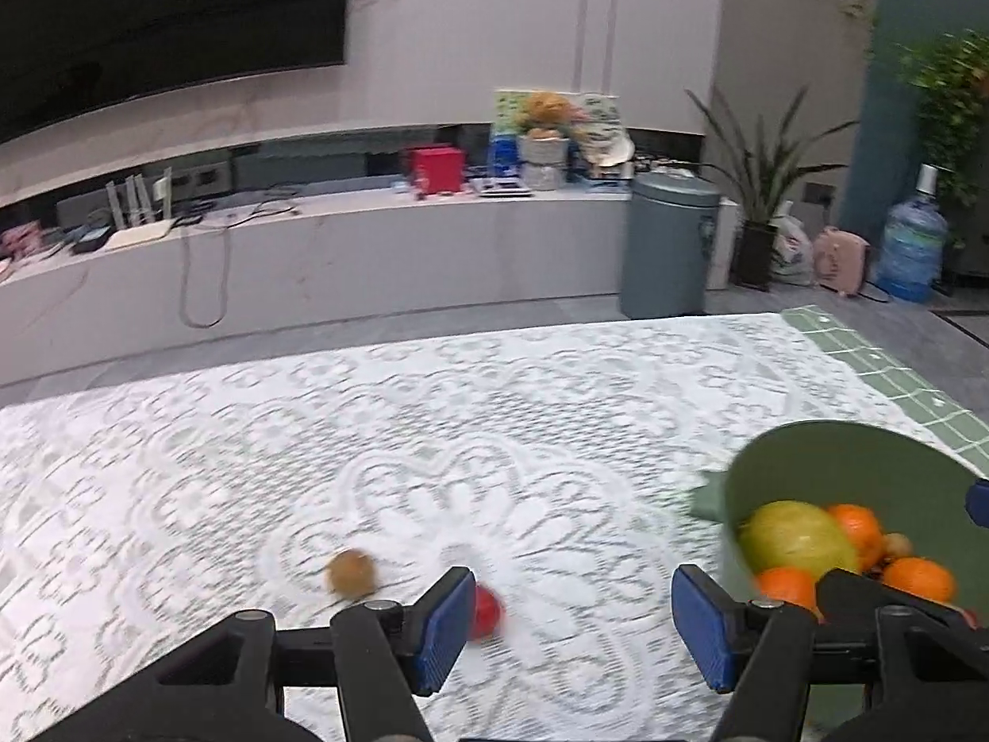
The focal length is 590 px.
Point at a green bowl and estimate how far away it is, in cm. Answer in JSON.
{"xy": [823, 461], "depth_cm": 34.0}
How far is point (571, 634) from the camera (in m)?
0.300
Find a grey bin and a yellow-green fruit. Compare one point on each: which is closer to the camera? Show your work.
Grey bin: pixel (673, 213), depth ≈ 145.7 cm
Yellow-green fruit: pixel (801, 536), depth ≈ 28.5 cm
Depths: 28.5 < 145.7
Closer to the camera: yellow-green fruit
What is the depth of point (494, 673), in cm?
27.6
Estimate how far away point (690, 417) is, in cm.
48.4
